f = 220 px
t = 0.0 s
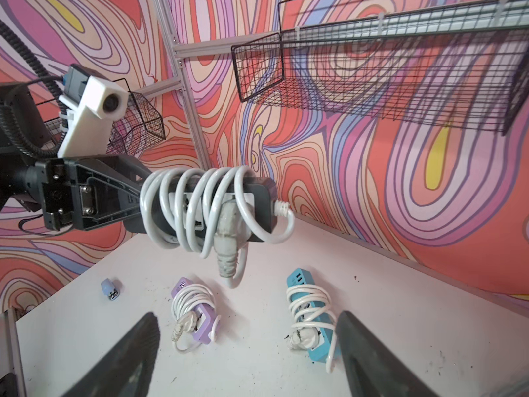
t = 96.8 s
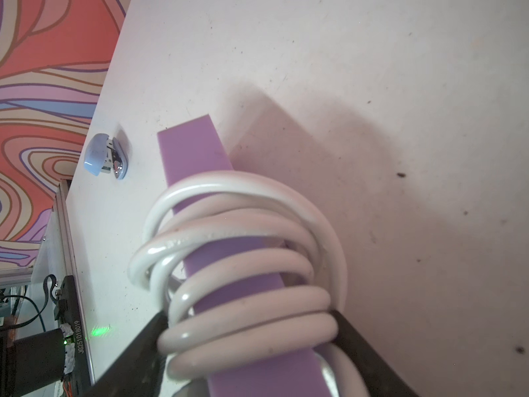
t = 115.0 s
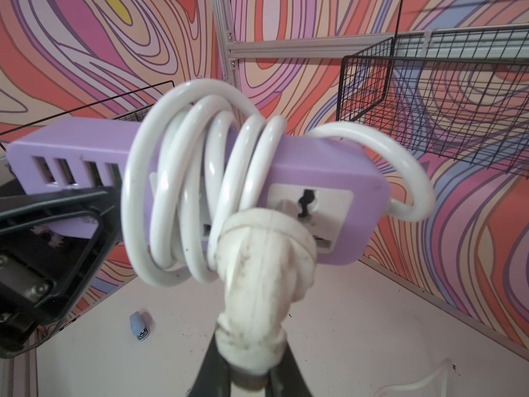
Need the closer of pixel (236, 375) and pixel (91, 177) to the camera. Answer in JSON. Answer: {"value": "pixel (236, 375)"}
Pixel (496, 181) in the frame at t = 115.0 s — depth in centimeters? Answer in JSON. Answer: {"value_cm": 40}
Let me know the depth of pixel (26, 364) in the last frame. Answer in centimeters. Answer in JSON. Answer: {"value_cm": 45}
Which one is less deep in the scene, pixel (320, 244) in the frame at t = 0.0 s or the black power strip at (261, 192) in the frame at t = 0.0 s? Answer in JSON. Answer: {"value": "black power strip at (261, 192) in the frame at t = 0.0 s"}
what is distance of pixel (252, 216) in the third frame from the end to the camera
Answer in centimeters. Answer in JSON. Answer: {"value_cm": 17}
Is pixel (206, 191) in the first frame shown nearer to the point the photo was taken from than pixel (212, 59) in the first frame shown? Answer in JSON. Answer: {"value": true}
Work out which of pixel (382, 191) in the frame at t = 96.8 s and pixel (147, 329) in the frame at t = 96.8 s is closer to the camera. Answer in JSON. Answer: {"value": "pixel (147, 329) in the frame at t = 96.8 s"}
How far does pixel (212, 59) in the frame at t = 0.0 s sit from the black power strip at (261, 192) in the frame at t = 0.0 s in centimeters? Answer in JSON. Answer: {"value_cm": 64}
